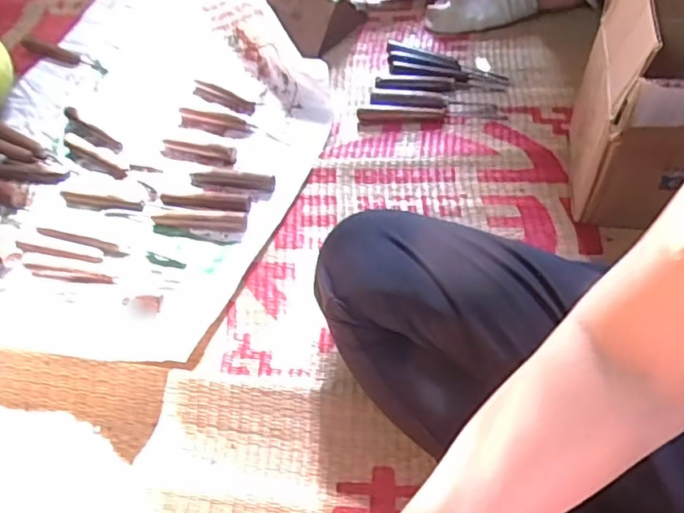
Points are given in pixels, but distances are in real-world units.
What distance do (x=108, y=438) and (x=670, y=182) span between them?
1.839ft

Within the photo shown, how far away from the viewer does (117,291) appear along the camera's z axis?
611mm

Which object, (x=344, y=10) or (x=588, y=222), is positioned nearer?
(x=588, y=222)

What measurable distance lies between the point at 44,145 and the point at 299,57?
34.2cm

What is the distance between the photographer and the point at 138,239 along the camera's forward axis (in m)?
0.65

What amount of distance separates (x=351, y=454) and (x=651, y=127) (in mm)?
372

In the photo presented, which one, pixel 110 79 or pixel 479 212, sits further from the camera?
pixel 110 79

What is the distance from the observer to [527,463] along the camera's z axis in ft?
1.00

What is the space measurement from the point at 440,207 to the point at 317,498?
0.34m

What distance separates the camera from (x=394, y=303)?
1.494ft

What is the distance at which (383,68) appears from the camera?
32.21 inches

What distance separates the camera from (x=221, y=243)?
649 millimetres

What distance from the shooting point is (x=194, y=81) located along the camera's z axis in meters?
0.79

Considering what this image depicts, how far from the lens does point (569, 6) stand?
2.835 feet

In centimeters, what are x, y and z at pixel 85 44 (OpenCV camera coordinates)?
(-37.1, -30.7, 85.6)

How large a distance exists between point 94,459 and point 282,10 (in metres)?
0.64

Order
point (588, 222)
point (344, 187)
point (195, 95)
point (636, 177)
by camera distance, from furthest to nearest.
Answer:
1. point (195, 95)
2. point (344, 187)
3. point (588, 222)
4. point (636, 177)

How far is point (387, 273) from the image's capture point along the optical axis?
0.46 meters

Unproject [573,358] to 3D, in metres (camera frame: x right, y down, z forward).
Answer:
(0.118, 0.052, 0.303)

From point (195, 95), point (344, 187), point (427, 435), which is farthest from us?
point (195, 95)

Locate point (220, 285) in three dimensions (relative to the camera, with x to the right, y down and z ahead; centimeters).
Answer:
(-12.7, 3.0, 61.8)

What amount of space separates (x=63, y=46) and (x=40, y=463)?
0.60 meters
